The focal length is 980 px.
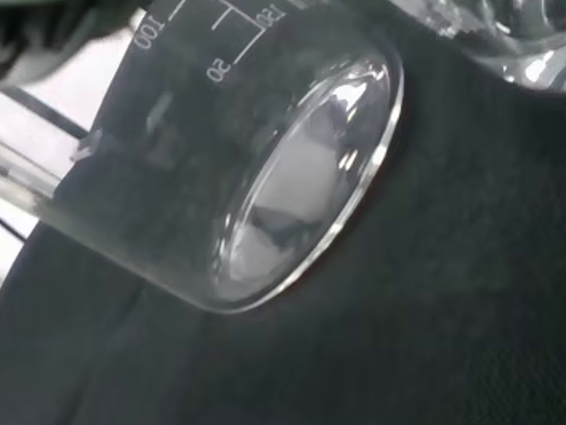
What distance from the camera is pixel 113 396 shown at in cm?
22.4

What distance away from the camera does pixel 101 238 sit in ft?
0.611

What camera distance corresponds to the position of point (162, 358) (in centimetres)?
20.9

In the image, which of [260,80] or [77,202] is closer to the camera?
[77,202]

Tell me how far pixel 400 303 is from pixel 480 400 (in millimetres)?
27

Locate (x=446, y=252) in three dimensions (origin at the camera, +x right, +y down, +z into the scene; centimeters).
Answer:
(2.2, 0.5, 13.4)

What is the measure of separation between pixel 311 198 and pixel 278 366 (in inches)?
1.41

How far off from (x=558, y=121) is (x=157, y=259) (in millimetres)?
88

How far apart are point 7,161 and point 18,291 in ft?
0.805

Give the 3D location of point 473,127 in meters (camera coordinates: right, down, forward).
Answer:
(0.028, -0.012, 0.146)

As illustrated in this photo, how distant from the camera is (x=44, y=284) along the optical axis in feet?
1.216

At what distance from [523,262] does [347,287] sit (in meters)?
0.040

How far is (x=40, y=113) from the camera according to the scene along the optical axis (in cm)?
18.2

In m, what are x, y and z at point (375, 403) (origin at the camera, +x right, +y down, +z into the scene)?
(0.012, 0.025, 0.129)

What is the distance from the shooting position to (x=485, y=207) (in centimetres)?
13.2

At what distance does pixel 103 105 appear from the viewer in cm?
19.1

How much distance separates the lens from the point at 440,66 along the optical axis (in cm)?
16.7

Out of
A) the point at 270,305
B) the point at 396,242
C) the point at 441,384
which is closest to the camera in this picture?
the point at 441,384

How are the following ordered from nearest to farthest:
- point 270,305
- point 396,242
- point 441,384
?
point 441,384, point 396,242, point 270,305

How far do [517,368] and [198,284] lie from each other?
9.2 centimetres

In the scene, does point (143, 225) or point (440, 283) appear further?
point (143, 225)

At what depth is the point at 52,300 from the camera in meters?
0.342
